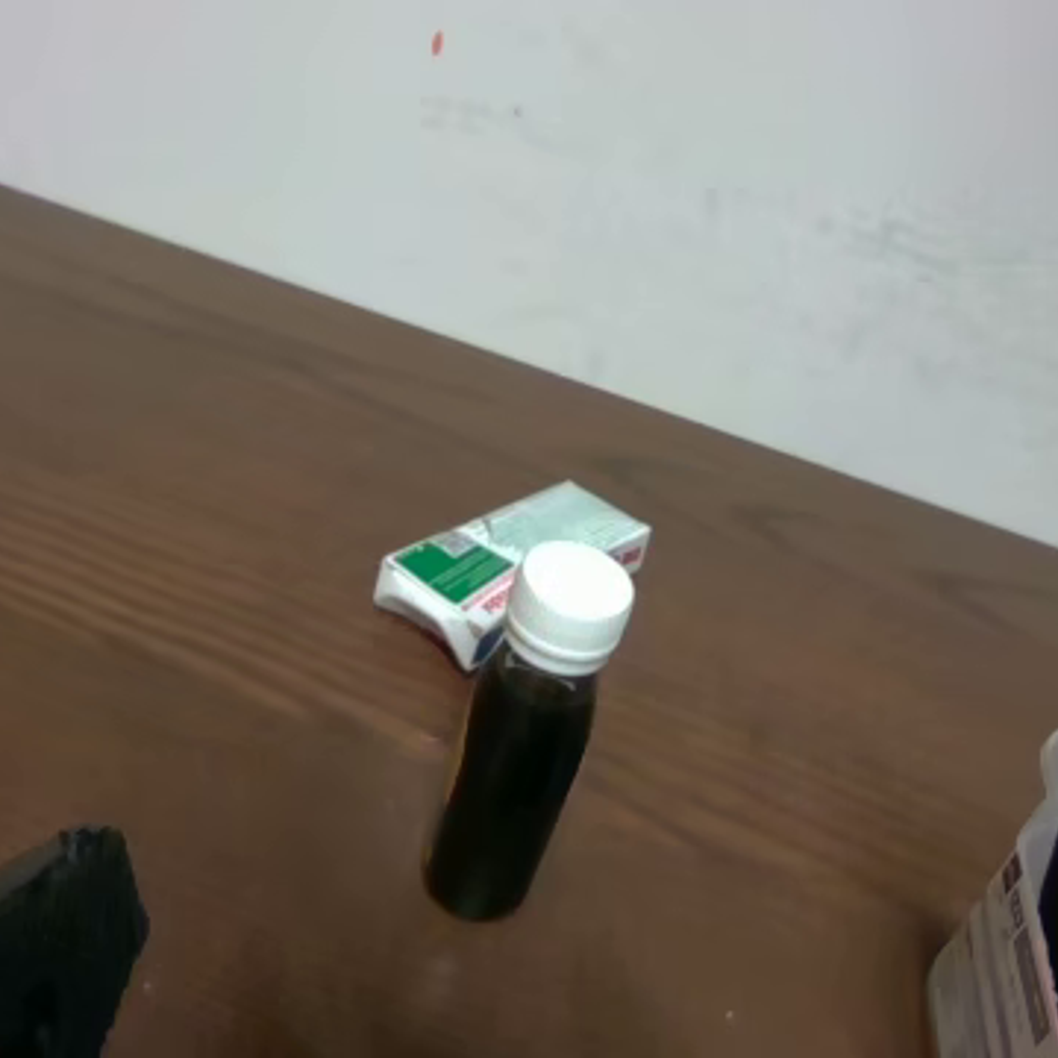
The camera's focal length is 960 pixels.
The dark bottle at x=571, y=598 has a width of 3.1 cm.
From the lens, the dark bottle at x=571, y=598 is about 23.0 cm away.
